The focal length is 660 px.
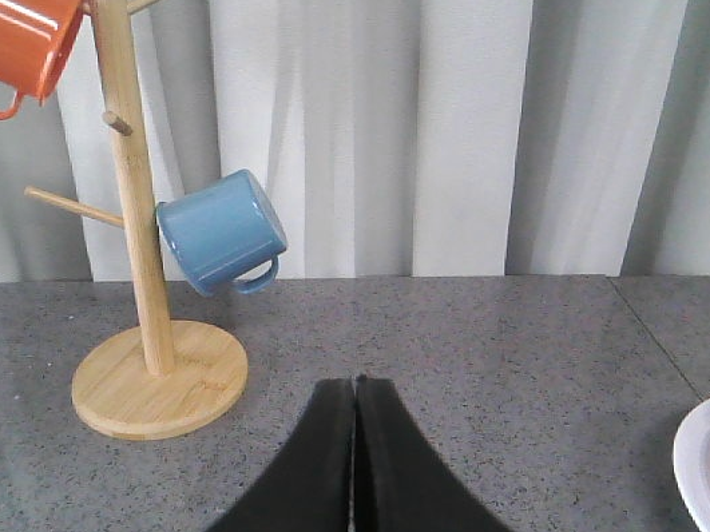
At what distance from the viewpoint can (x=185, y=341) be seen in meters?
0.550

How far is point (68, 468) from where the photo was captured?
444 mm

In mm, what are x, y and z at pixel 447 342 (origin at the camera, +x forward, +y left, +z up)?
(578, -81, -67)

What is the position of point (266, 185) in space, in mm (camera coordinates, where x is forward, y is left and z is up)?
(618, 83, 76)

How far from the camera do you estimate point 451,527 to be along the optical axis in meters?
0.070

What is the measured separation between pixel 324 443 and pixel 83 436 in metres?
0.437

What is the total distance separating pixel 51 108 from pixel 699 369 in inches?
24.09

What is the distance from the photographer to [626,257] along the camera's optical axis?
0.703m

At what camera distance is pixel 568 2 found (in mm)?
554

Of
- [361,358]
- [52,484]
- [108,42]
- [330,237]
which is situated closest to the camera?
[108,42]

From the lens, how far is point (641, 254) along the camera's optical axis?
2.318ft

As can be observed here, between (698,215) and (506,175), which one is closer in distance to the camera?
(506,175)

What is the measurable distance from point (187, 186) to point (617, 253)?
43.7 cm

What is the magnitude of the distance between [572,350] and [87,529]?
39.9 centimetres

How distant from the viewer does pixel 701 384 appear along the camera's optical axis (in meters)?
0.539

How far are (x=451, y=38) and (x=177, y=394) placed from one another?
1.187ft

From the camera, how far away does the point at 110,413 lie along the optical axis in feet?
1.562

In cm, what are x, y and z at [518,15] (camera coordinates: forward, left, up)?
(54.0, -13.2, 20.4)

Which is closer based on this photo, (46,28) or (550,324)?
(46,28)

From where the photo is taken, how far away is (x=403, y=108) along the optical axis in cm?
60.1

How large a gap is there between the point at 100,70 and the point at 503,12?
32.0cm

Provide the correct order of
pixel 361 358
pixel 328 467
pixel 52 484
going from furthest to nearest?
1. pixel 361 358
2. pixel 52 484
3. pixel 328 467

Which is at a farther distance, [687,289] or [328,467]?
[687,289]
